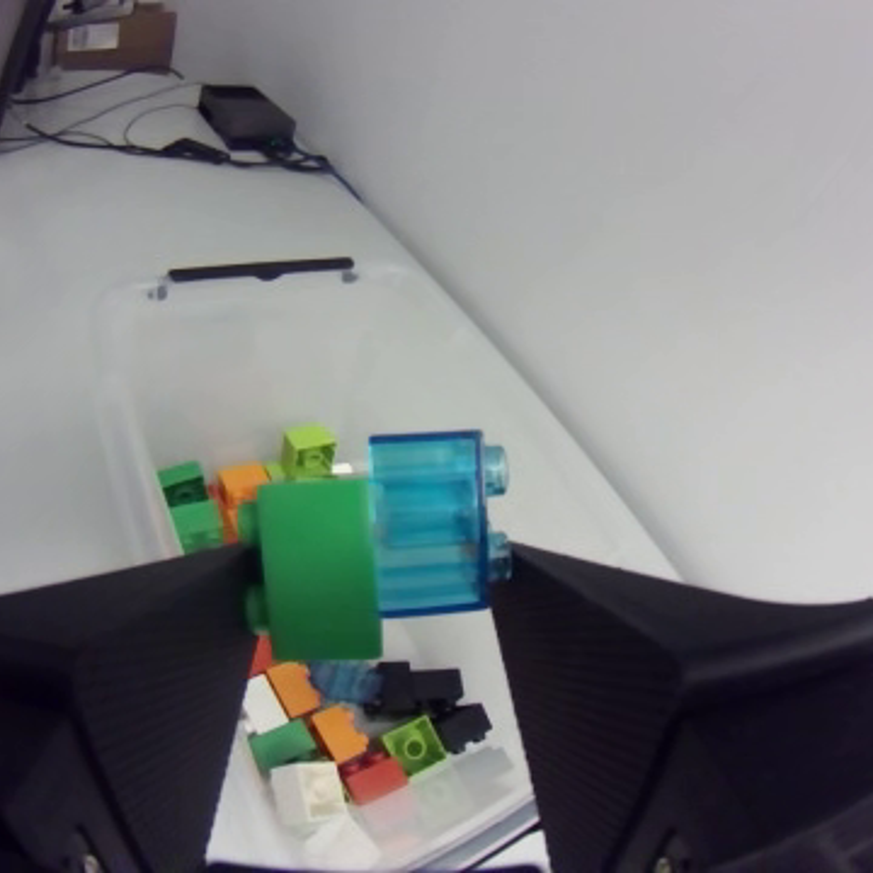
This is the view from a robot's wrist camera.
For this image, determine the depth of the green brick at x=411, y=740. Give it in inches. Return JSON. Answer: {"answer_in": 11}
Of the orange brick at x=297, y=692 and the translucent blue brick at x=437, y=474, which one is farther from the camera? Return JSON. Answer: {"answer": "orange brick"}
